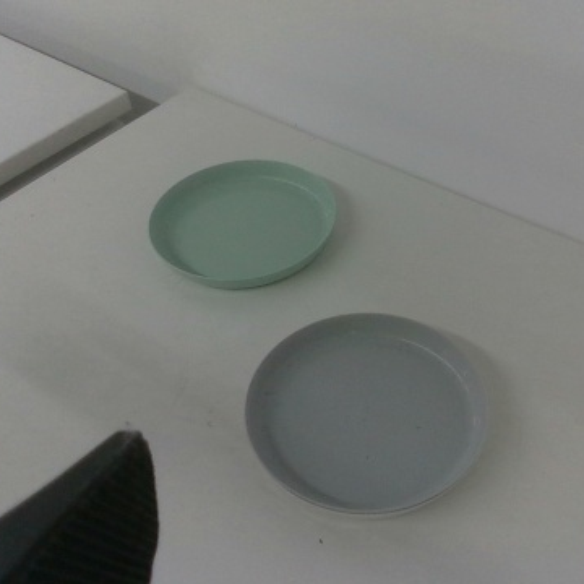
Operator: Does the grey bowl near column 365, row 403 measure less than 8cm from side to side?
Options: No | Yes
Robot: No
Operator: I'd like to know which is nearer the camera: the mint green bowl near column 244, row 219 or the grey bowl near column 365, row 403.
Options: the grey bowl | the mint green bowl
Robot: the grey bowl
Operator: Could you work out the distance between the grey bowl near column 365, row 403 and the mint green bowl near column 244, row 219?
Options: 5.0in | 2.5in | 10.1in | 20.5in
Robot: 10.1in
